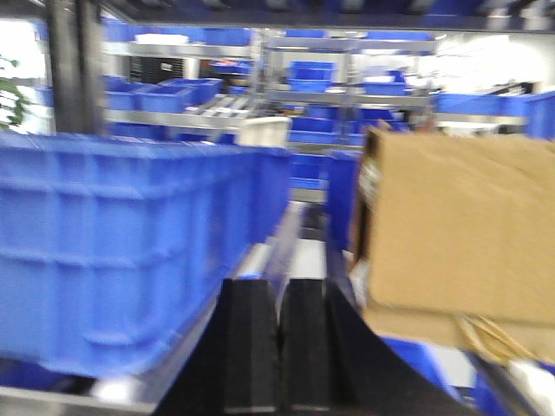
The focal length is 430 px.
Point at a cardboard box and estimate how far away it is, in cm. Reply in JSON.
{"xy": [453, 230], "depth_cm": 36.9}
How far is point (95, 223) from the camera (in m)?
0.284
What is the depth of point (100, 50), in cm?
97.4
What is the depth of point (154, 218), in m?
0.308
